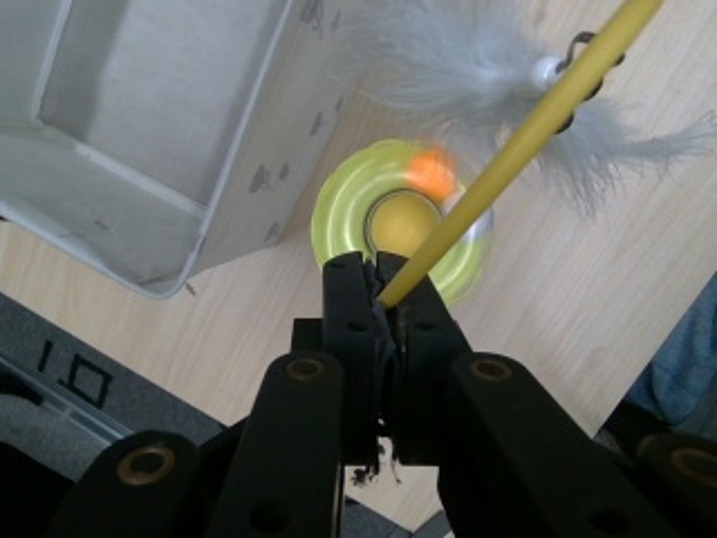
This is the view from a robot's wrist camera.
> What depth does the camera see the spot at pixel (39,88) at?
About 43.4 centimetres.
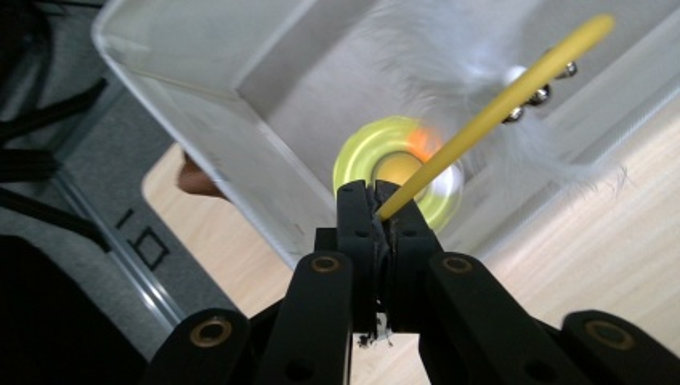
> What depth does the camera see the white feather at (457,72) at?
About 36.4 centimetres.
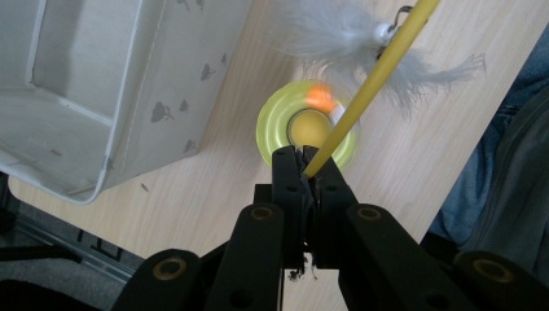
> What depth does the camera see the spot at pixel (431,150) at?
About 34.5 centimetres.
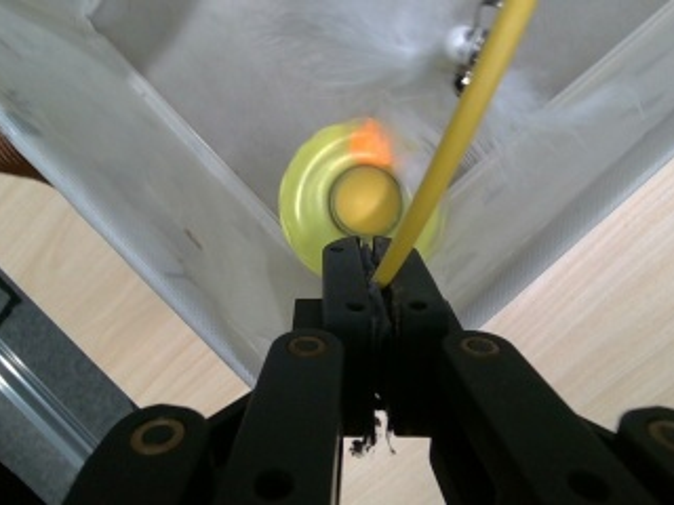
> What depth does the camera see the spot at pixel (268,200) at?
About 32.8 centimetres.
